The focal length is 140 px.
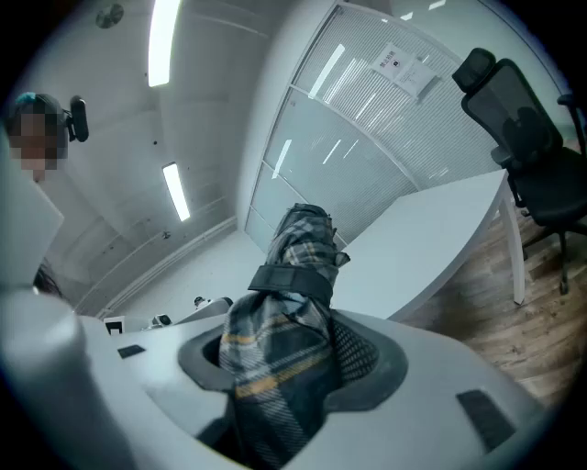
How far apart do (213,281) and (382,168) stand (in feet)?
10.944

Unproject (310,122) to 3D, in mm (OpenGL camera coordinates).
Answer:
(163, 1169, -1192)

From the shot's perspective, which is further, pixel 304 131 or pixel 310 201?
pixel 310 201

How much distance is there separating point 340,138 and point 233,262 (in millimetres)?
2965

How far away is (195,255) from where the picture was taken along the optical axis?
271.5 centimetres

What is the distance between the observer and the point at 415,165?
0.864m

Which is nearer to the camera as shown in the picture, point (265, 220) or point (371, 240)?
point (371, 240)

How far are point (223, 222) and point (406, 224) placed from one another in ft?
10.036

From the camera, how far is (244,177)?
86.98 inches

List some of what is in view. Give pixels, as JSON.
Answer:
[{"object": "folded plaid umbrella", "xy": [294, 274]}]

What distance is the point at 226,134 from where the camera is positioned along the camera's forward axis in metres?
1.895

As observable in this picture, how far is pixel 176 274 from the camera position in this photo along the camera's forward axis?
7.913 feet

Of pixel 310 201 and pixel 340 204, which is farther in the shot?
pixel 310 201

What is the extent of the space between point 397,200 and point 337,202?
652 mm

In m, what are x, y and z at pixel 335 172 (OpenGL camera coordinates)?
(0.429, 0.675, -1.359)

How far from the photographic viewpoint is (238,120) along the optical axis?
5.360 ft

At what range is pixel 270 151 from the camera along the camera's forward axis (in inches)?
66.58

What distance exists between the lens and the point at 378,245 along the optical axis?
0.726m
